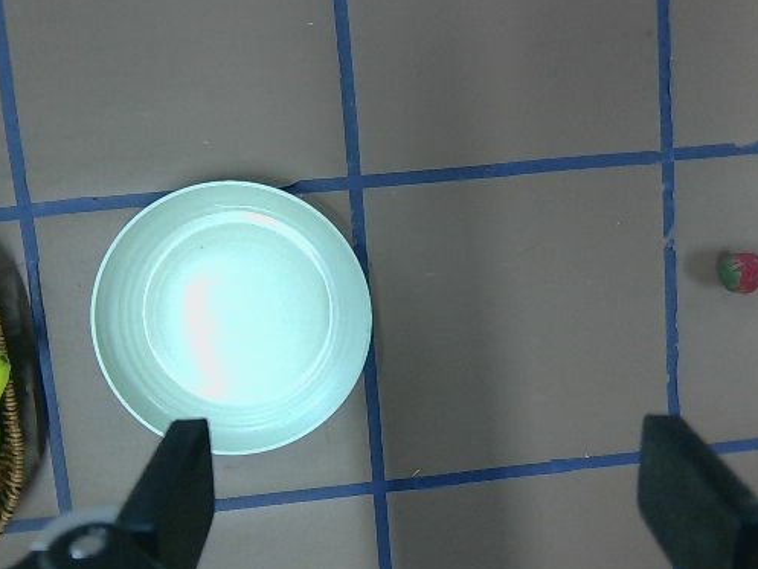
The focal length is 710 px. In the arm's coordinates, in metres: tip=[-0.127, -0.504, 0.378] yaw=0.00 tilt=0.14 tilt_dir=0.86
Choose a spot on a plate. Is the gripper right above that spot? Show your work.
Plate: at (231, 305)
Spot straight below the gripper: (355, 265)
Gap right in the image ≈ -0.091 m
Gap up in the image ≈ -0.029 m
Image right, in the arm's axes = (cos(yaw), sin(yaw)) = (cos(0.00), sin(0.00)) = (1.000, 0.000)
Image up, in the arm's axes = (-sin(yaw), cos(yaw)) = (0.000, 1.000)
Move = gap right × image right + gap up × image up = -0.091 × (1.000, 0.000) + (-0.029) × (0.000, 1.000) = (-0.091, -0.029) m
New position = tip + move = (-0.127, -0.504) + (-0.091, -0.029) = (-0.218, -0.533) m
Length of the move = √((-0.091)² + (-0.029)²) = 0.096 m
Lined up (within 0.02 m)? 0.096 ≥ 0.02, so no
